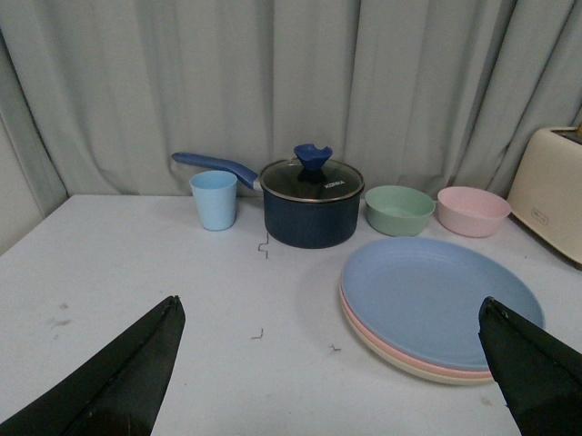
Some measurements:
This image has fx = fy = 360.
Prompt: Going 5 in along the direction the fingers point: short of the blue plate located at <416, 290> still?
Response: yes

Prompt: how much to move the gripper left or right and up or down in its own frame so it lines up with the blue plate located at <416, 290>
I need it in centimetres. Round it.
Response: right by 16 and down by 24

